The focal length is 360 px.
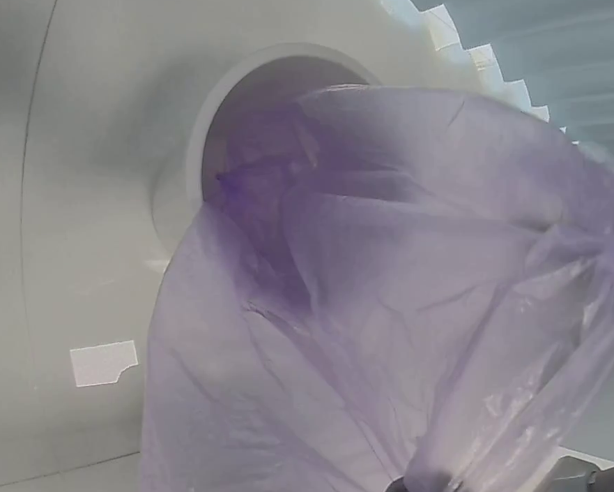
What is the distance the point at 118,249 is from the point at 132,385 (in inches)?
6.32

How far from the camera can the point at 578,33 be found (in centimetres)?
59.5

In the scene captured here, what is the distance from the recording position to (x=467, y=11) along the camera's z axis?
0.63 meters

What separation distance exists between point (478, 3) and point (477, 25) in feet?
0.18

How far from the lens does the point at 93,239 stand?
0.41 metres

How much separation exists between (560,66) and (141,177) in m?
0.92

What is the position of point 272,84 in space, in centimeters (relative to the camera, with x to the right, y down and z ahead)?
(-3.4, -13.7, 30.6)

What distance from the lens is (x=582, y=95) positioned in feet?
2.61

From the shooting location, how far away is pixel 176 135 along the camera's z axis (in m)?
0.46

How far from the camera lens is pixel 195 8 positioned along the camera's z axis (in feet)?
1.50

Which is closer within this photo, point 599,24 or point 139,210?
point 139,210

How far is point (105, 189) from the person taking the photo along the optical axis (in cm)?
41.2

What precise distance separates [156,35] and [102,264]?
0.924 feet

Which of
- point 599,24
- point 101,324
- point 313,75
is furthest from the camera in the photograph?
point 599,24

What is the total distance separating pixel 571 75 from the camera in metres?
0.75

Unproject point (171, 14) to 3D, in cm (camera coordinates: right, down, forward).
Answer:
(-19.0, -29.7, 43.9)

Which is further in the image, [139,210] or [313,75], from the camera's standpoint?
[139,210]

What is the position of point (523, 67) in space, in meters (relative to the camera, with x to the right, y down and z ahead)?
(0.517, -0.482, 0.769)

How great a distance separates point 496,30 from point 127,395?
900mm

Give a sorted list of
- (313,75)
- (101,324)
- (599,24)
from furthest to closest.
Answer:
(599,24) > (101,324) > (313,75)

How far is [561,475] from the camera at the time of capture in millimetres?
340

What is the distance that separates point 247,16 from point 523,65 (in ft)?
2.26
